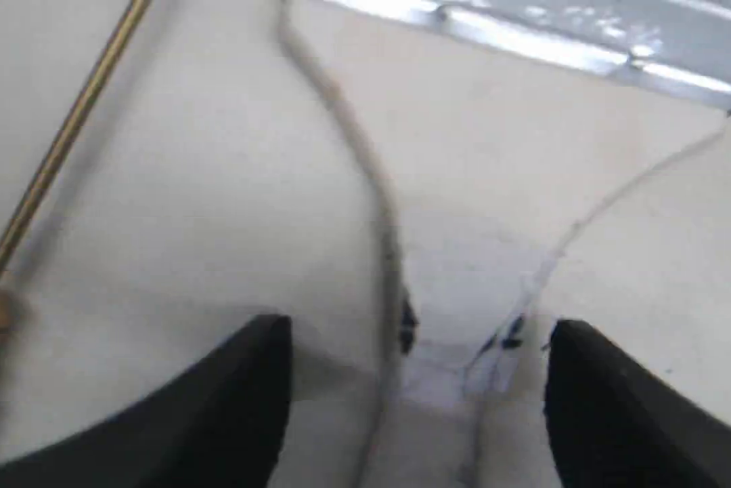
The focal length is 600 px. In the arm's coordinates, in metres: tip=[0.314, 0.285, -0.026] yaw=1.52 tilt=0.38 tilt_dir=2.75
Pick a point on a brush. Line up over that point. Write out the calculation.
Brush: at (464, 284)
Spot straight below the gripper: (418, 357)
Gap right in the picture ≈ 0.009 m
Gap up in the picture ≈ 0.015 m
Picture right, in the arm's axes = (cos(yaw), sin(yaw)) = (cos(1.52), sin(1.52)) = (0.051, 0.999)
Picture up, in the arm's axes = (-sin(yaw), cos(yaw)) = (-0.999, 0.051)
Move = gap right × picture right + gap up × picture up = 0.009 × (0.051, 0.999) + 0.015 × (-0.999, 0.051) = (-0.015, 0.010) m
New position = tip + move = (0.314, 0.285) + (-0.015, 0.010) = (0.299, 0.295) m
Distance to move = √((-0.015)² + 0.010²) = 0.018 m
Lined up to begin with (within 0.02 m)? 0.018 < 0.02, so yes
